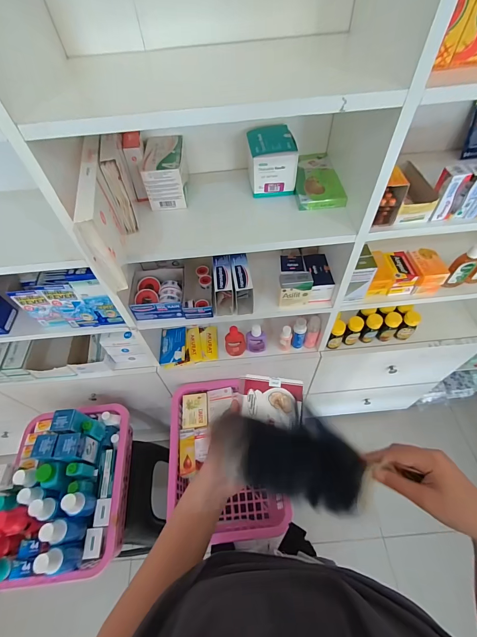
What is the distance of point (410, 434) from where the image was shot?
1.352 meters

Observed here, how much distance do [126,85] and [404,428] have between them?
155.3 cm

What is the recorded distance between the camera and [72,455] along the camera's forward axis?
0.750m

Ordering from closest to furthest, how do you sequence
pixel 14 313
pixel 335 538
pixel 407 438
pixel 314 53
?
pixel 314 53 < pixel 14 313 < pixel 335 538 < pixel 407 438

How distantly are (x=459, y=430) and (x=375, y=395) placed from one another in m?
0.522

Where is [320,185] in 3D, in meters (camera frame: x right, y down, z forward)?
(0.162, -0.262, 0.590)

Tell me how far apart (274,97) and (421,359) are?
2.906 ft

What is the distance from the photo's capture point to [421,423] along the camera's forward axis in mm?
1355

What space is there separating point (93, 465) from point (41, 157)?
0.756m

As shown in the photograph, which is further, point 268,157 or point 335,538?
point 335,538

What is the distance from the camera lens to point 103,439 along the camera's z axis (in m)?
0.880

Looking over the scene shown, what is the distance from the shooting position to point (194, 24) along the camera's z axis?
19.56 inches

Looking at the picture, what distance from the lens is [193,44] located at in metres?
0.516

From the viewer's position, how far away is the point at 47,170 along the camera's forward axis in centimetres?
41.2

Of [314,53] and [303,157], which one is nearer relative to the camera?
[314,53]

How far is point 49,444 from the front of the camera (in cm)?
76.8

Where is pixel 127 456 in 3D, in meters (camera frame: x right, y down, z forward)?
(-0.338, 0.421, 0.911)

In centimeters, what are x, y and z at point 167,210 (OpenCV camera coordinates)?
(-14.4, -21.9, 60.7)

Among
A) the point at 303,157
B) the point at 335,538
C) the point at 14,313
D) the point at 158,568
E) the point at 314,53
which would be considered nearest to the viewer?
the point at 158,568

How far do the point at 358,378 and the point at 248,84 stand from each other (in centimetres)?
93.4

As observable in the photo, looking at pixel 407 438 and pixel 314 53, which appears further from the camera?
pixel 407 438

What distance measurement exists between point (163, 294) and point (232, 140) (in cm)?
36.2

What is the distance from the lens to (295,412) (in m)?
0.377
